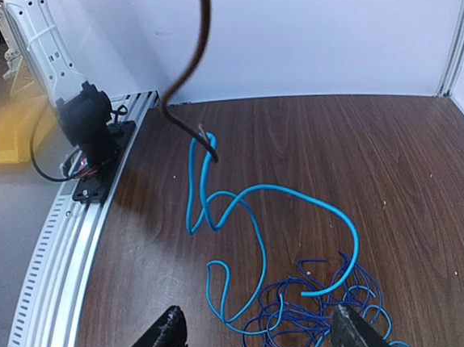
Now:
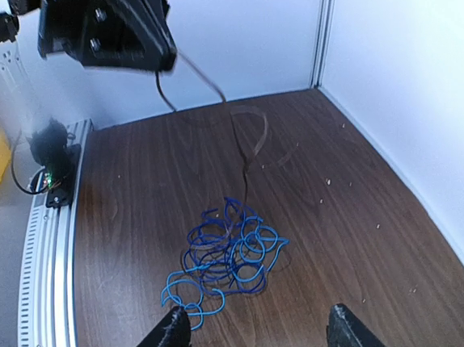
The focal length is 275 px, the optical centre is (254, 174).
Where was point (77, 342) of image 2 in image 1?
out of view
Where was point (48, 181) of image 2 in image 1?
[85, 163]
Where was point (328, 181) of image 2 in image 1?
out of view
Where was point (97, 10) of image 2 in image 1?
out of view
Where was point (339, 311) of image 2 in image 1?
on the gripper
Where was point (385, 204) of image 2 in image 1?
out of view
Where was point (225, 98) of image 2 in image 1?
[335, 91]
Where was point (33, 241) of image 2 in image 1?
[47, 242]
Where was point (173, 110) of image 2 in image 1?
[265, 94]
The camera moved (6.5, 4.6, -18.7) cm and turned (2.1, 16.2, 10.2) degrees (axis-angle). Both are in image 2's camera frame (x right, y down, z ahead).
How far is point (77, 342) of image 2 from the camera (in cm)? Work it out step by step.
Same point in image 1: out of view, so can't triangulate
Depth: about 31.2 cm
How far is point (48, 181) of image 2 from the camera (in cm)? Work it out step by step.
Same point in image 1: (85, 163)
Lens distortion: too large to triangulate
Depth: about 51.9 cm
